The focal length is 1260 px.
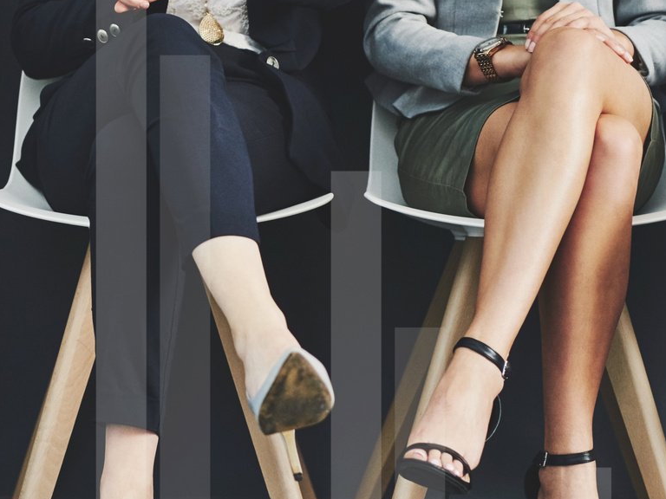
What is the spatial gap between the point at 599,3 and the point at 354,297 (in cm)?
64

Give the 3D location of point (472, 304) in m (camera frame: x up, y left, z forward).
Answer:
(-0.08, -0.20, 1.84)

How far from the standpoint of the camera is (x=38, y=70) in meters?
1.92

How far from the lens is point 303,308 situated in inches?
89.3

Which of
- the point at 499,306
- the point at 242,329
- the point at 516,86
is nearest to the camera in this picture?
the point at 242,329

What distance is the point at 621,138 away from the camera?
67.6 inches

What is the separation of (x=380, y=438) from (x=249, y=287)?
761 millimetres

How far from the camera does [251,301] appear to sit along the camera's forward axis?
4.52ft

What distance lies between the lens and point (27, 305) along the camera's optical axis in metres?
2.21

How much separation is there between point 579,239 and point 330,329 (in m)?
0.68

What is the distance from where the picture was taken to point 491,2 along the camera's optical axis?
2026 mm

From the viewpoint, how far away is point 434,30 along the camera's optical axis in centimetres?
194

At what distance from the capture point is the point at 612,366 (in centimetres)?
189

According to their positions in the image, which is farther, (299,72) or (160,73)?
(299,72)

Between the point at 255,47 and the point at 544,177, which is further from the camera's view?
the point at 255,47

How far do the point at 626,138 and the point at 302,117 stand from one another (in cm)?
44

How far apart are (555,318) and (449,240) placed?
60 cm

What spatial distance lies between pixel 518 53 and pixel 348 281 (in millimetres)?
575

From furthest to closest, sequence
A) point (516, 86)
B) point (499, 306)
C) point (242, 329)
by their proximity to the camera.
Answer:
1. point (516, 86)
2. point (499, 306)
3. point (242, 329)

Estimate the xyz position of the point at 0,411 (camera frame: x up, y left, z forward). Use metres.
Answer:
(-0.29, 0.59, 2.19)

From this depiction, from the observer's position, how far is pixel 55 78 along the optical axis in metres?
2.04

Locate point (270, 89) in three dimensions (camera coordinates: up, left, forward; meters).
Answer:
(0.23, 0.09, 1.86)

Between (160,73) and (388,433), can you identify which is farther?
(388,433)
